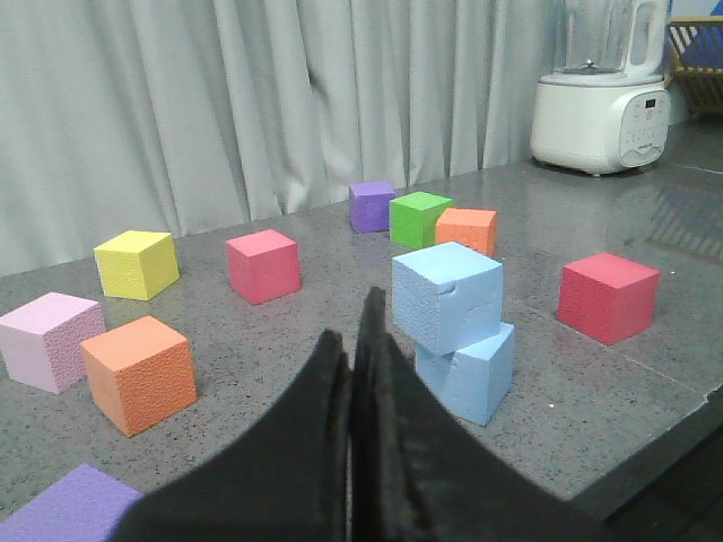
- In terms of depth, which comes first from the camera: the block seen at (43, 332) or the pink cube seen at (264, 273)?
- It's the block.
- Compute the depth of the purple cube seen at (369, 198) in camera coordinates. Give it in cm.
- The depth is 79.6 cm.
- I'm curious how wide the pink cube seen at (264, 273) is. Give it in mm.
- Maybe 85 mm.
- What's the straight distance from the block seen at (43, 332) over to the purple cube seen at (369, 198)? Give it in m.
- Looks like 0.456 m.
